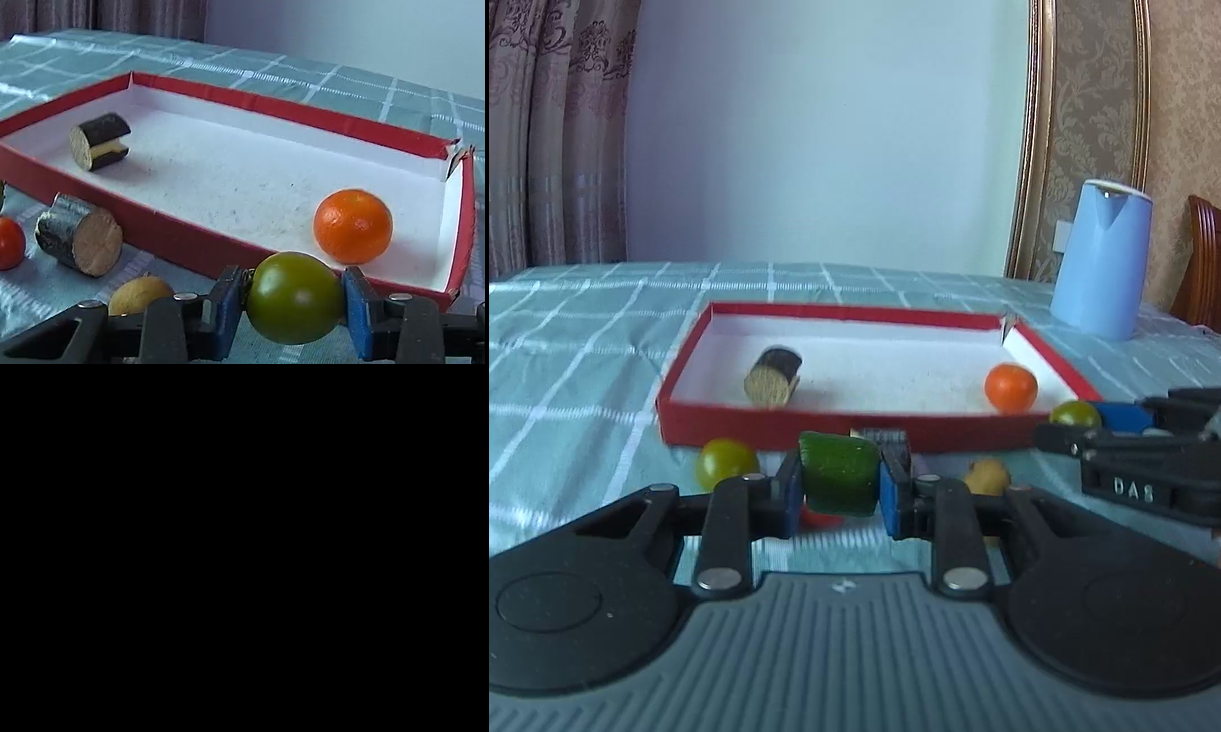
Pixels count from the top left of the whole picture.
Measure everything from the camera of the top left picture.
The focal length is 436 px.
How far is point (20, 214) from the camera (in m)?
0.231
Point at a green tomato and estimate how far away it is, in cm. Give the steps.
Location: (295, 297)
Edges: (277, 253), (311, 342)
Apparent size = sqrt((311 - 277)^2 + (342 - 253)^2) = 95 px
Real size ≈ 2.9 cm
Distance = focal length * real size / apparent size = 436 * 2.9 / 95 = 13.3 cm
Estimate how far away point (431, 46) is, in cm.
106.6
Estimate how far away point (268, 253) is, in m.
0.184
